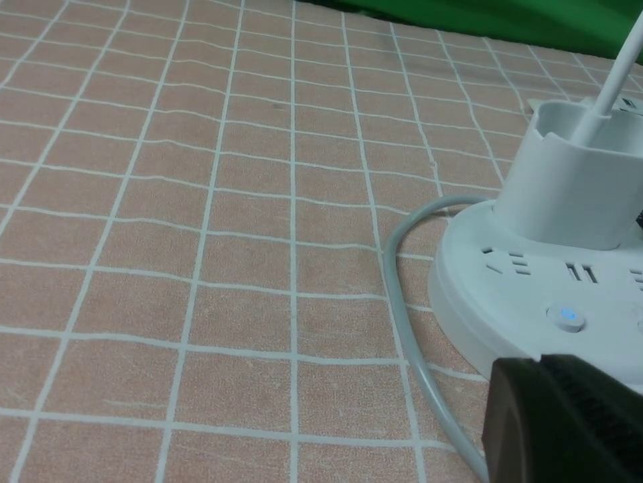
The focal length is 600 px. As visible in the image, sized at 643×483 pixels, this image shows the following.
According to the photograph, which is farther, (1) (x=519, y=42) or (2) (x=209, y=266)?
(1) (x=519, y=42)

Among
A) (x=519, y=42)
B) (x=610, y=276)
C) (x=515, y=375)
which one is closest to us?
(x=515, y=375)

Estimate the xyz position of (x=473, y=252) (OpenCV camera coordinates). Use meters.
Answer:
(0.076, 0.006, 0.305)

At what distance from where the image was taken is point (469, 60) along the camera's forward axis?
0.597 metres

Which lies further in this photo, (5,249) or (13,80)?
(13,80)

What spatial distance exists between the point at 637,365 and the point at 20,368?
26.1cm

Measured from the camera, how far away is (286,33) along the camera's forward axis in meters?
0.580

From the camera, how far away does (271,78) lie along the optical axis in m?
0.502

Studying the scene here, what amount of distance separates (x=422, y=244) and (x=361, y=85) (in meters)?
0.211

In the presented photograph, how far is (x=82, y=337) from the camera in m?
0.268

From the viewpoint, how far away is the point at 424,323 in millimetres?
309

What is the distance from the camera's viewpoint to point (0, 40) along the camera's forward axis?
474 mm

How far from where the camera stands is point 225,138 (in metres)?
0.418

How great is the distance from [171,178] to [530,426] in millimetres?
312

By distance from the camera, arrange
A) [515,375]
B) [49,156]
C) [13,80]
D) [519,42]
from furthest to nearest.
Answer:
[519,42]
[13,80]
[49,156]
[515,375]

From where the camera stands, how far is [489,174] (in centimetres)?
43.7

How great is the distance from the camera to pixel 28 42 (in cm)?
47.9

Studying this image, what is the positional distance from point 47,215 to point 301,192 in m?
0.149

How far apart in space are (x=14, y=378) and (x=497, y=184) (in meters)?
0.324

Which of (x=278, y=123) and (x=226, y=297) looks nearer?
(x=226, y=297)

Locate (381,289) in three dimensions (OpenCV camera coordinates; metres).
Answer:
(0.032, 0.025, 0.321)

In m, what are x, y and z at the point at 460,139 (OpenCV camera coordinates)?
(0.107, -0.079, 0.472)

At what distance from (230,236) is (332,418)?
0.126 m
